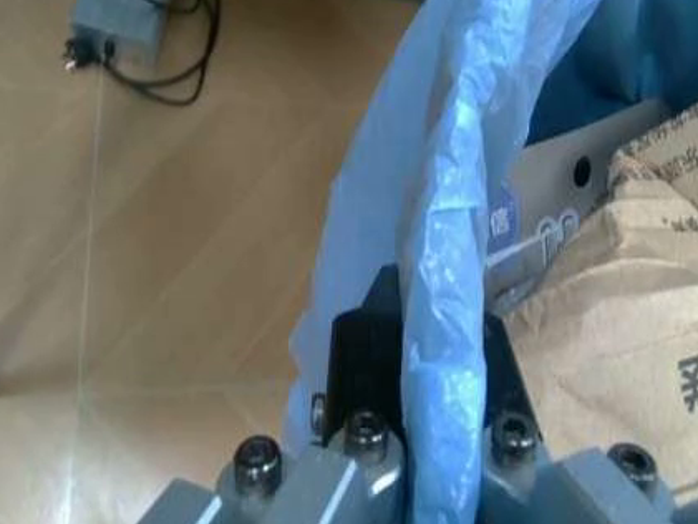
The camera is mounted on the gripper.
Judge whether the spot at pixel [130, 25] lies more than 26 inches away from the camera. Yep
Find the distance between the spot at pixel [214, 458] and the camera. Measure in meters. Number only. 0.762
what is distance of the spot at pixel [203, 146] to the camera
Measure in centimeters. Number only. 92.3
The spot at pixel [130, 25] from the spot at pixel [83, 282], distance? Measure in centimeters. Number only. 34.4
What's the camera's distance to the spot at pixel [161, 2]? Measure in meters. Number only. 0.953
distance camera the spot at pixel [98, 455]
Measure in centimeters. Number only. 74.0
